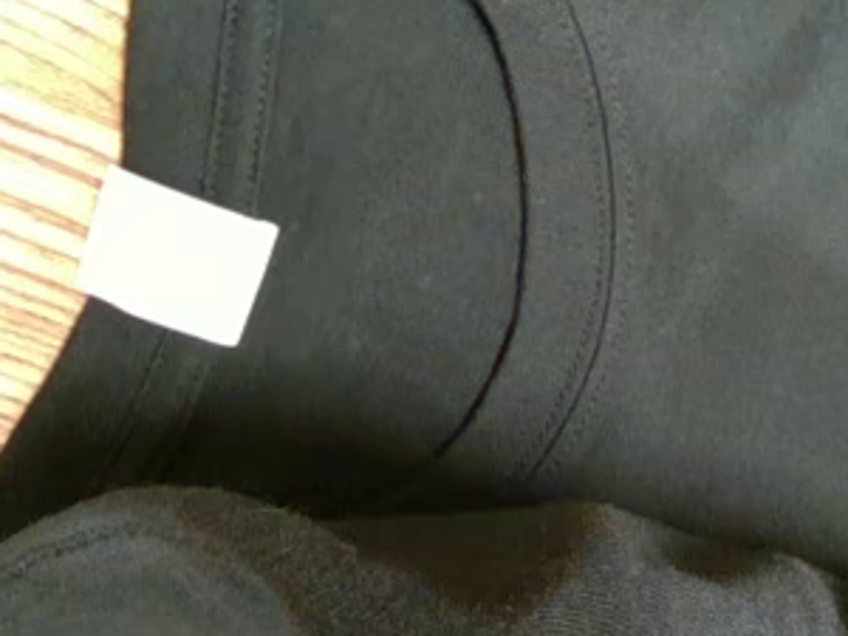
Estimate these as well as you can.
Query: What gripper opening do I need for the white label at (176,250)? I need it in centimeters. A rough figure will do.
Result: 3 cm
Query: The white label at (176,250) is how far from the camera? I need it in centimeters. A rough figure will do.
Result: 19 cm
